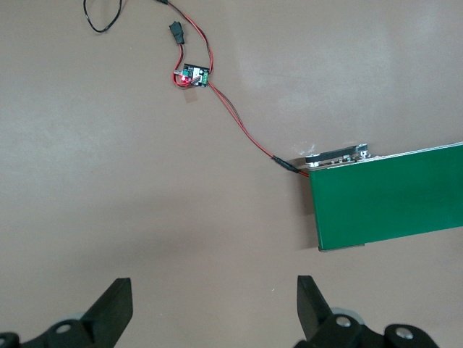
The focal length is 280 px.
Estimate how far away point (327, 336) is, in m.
0.096
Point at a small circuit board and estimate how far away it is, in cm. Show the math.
Pixel: (192, 72)
Endpoints: (182, 73), (207, 78)
Apparent size = sqrt((207 - 182)^2 + (78 - 73)^2) = 25 px
Real size: about 4.8 cm
Depth = focal length * real size / apparent size = 280 * 4.8 / 25 = 53.8 cm
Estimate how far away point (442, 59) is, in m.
0.526
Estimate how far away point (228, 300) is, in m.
0.603
